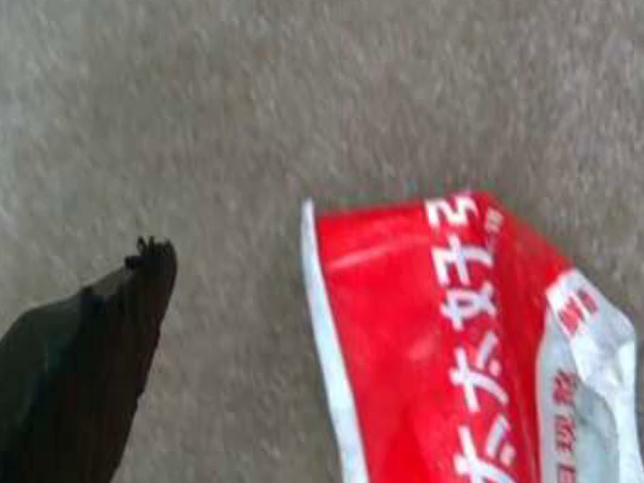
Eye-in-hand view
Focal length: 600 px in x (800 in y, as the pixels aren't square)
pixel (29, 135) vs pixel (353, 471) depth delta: 3.3 cm
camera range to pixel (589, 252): 20.2 cm
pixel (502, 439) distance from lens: 18.1 cm
